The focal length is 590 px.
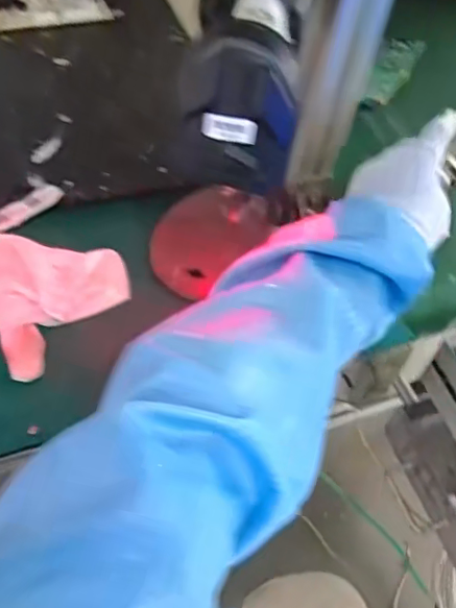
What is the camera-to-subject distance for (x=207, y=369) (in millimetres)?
288

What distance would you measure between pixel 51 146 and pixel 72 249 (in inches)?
5.14

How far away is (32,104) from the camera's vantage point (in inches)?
23.11

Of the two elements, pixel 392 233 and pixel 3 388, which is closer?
pixel 392 233

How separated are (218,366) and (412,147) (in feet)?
0.887

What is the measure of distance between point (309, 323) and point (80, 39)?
494 mm

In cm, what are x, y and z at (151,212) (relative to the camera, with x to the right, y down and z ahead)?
(-6.3, -7.7, 51.3)

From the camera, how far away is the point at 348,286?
1.185 feet

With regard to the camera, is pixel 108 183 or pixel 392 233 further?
pixel 108 183

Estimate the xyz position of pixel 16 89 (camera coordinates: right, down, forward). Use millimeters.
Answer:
(-201, -204, 600)

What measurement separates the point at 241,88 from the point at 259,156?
0.037m

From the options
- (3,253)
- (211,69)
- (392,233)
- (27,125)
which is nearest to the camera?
(211,69)

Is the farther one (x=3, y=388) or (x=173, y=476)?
(x=3, y=388)

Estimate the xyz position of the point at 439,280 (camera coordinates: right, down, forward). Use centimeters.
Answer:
(18.9, -2.1, 52.2)

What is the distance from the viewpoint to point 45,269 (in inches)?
18.02

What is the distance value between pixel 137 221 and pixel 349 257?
0.203 metres

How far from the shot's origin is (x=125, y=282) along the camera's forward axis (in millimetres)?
475

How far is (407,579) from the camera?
41.89 inches

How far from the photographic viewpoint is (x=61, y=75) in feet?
2.039

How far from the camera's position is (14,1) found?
0.685m

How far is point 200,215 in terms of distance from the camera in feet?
1.699

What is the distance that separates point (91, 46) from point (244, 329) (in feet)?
1.556

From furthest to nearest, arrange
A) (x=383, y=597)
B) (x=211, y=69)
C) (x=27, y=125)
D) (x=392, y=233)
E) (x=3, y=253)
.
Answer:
(x=383, y=597), (x=27, y=125), (x=3, y=253), (x=392, y=233), (x=211, y=69)
